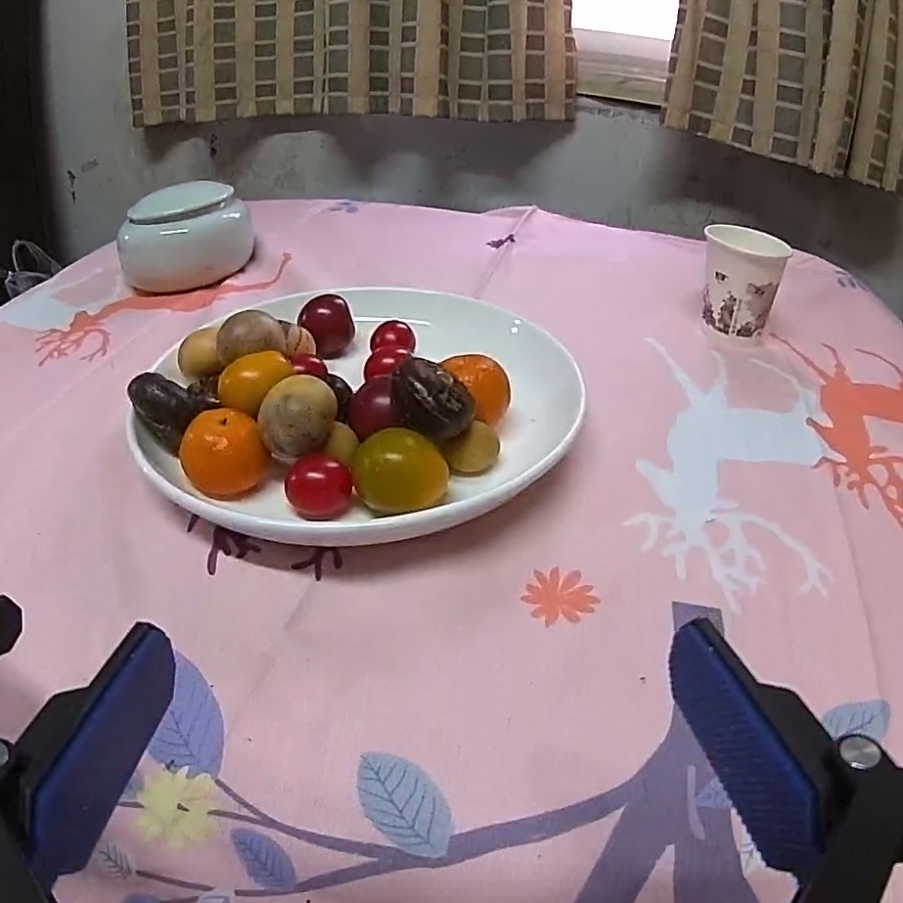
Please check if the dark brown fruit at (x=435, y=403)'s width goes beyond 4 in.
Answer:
no
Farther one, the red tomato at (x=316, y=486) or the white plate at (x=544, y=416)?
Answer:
The white plate.
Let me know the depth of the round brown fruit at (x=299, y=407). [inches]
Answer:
About 10.6 in from the camera.
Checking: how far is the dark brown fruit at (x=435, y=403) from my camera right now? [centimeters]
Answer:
Roughly 26.9 cm.
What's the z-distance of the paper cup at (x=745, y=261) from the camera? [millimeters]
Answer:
Depth: 378 mm.
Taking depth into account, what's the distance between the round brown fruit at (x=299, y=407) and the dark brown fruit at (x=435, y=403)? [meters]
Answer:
About 0.062 m, straight-line.
